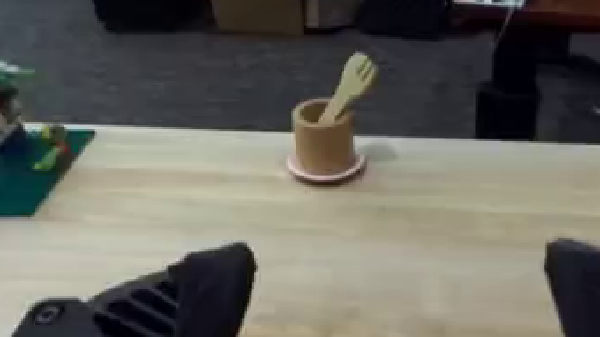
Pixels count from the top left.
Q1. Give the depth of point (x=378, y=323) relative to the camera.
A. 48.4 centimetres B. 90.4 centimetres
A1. A.

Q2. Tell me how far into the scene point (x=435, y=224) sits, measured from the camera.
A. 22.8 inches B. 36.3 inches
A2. A.

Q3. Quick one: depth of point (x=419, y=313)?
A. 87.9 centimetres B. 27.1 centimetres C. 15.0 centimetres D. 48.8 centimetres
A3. D.

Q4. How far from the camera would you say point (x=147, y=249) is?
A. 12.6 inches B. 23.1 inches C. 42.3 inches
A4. B.

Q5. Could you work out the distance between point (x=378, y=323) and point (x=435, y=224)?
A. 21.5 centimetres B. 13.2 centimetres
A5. B.

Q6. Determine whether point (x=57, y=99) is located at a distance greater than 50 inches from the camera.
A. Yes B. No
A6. A.

